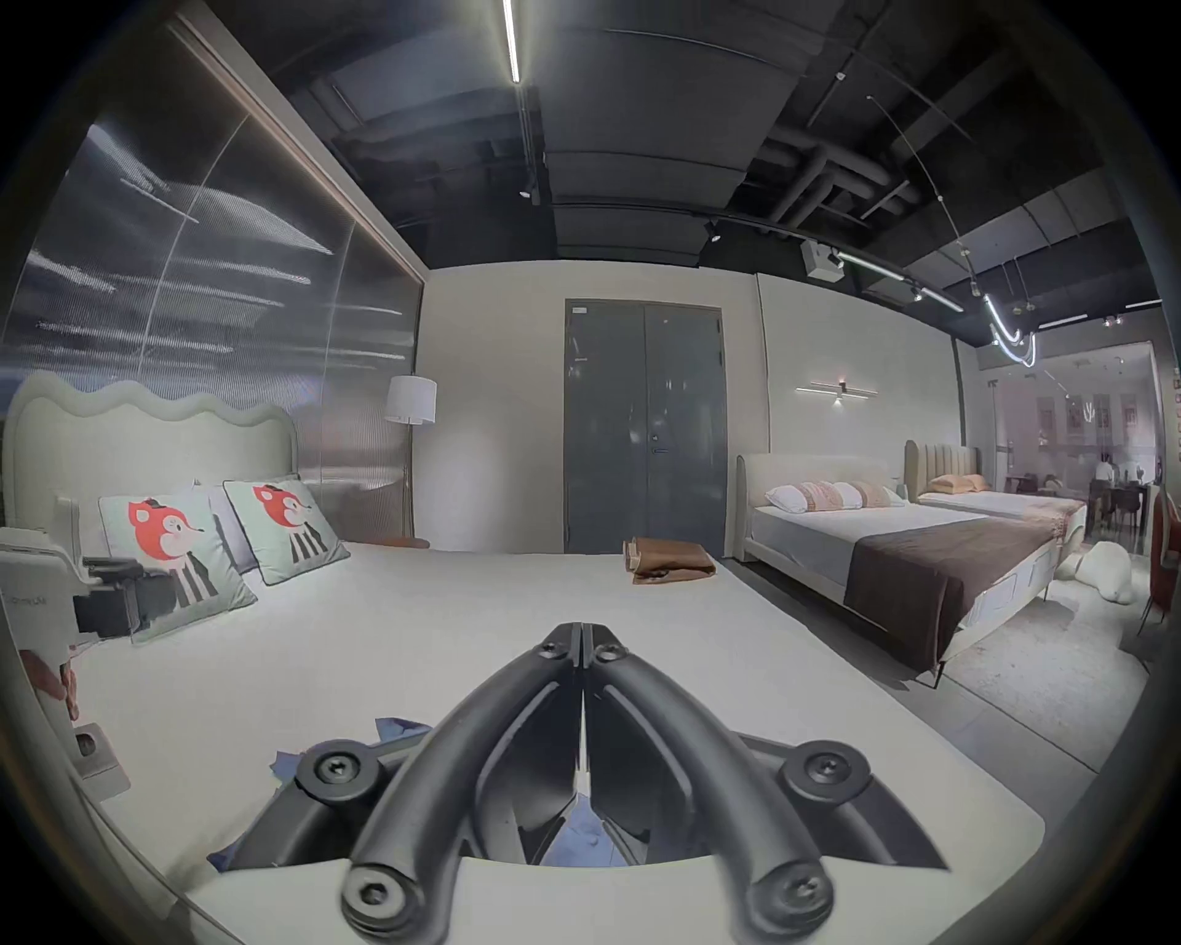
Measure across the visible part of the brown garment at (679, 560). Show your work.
Actual size ~ 29.2 cm
Edges: (624, 560), (712, 560)
Size in pixels = 712 - 624 = 88 px
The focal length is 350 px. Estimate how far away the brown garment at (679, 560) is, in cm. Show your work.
Distance from the camera = focal length * actual size / size in pixels = 350 * 29.2 / 88 = 116.1 cm
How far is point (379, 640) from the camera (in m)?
0.60
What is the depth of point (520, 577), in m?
1.08
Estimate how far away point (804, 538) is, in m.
1.96
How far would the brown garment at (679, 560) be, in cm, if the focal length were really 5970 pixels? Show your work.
Distance from the camera = focal length * actual size / size in pixels = 5970 * 29.2 / 88 = 1981.0 cm
